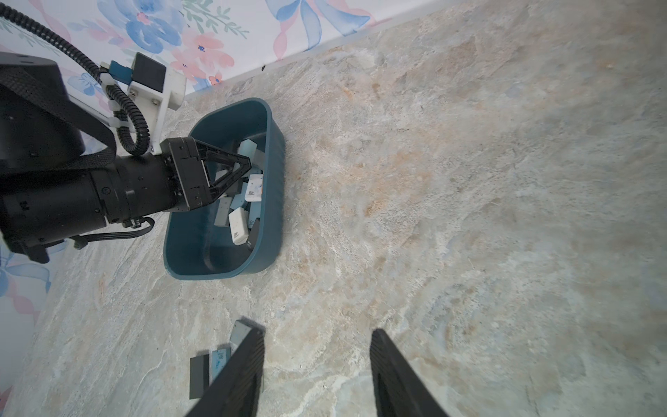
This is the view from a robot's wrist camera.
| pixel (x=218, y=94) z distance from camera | 50.1 cm |
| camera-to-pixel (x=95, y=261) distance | 49.1 cm |
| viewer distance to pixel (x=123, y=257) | 45.8 cm |
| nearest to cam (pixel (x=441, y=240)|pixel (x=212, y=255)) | pixel (x=441, y=240) |
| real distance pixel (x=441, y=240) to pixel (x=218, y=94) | 49.8 cm |
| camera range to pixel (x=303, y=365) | 27.0 cm |
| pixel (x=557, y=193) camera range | 22.9 cm |
